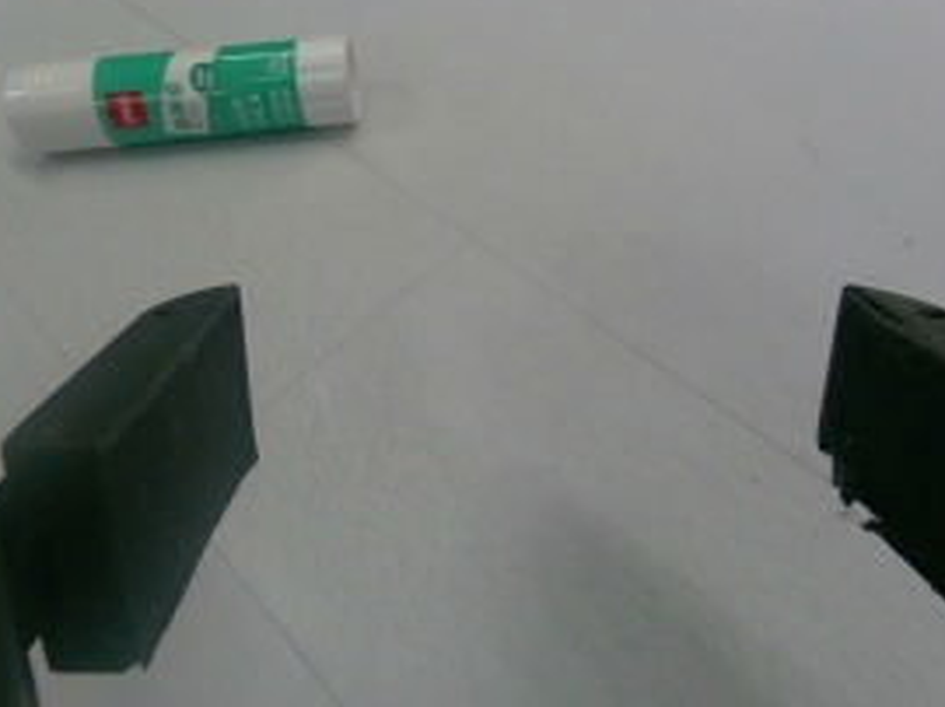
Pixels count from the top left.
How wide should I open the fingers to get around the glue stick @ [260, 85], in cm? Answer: Around 2.5 cm
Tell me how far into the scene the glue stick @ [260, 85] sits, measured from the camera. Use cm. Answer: Around 20.9 cm
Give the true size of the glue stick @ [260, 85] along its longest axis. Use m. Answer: Around 0.096 m
